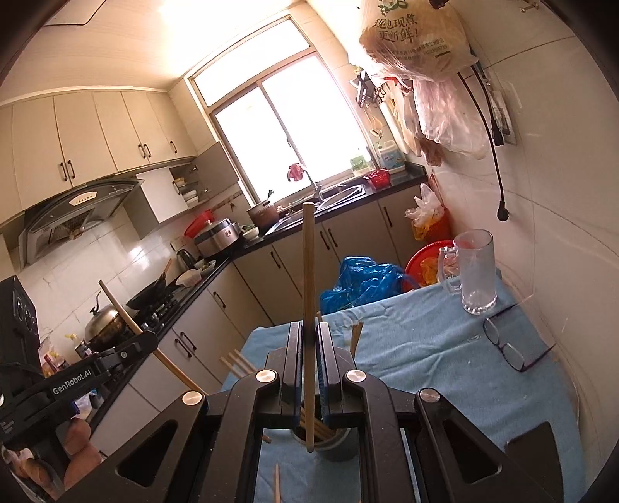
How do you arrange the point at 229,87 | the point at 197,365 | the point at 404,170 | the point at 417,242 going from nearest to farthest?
the point at 197,365 < the point at 417,242 < the point at 404,170 < the point at 229,87

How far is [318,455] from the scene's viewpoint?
0.288 metres

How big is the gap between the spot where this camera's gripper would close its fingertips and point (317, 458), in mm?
307

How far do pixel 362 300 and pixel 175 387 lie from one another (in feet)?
3.169

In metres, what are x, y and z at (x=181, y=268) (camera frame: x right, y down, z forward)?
(-1.040, 0.010, 1.800)

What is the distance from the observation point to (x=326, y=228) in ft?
4.760

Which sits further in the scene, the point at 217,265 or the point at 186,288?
the point at 217,265

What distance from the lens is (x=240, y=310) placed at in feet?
5.294

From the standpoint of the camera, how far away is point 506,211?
0.436 meters

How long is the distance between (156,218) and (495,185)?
6.019 ft

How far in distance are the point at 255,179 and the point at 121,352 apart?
2.106 m

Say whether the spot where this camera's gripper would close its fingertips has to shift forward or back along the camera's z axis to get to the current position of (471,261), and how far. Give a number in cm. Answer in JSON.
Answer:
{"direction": "forward", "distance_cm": 21.6}

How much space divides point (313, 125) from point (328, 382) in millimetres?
2034

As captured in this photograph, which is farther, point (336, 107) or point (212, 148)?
point (212, 148)

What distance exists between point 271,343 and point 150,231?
4.726 feet

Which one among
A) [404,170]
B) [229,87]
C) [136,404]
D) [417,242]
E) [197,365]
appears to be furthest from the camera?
[229,87]

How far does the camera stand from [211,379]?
1154 mm

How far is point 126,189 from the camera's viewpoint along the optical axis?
1.040m

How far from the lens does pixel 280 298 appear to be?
5.823ft

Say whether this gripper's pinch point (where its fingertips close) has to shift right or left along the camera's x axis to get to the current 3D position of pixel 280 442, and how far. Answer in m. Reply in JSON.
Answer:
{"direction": "left", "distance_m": 0.046}

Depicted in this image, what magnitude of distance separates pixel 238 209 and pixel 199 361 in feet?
4.588

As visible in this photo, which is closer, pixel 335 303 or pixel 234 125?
pixel 335 303

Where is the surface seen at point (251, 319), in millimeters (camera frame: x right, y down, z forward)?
(-399, 382, 1691)

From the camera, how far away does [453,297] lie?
450 millimetres

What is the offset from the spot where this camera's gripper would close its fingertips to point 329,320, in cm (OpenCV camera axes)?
(6.0, 10.2, 47.5)

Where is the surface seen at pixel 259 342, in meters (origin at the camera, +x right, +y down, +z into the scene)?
(-0.133, 0.216, 0.650)

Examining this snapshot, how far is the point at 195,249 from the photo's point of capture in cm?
200.6
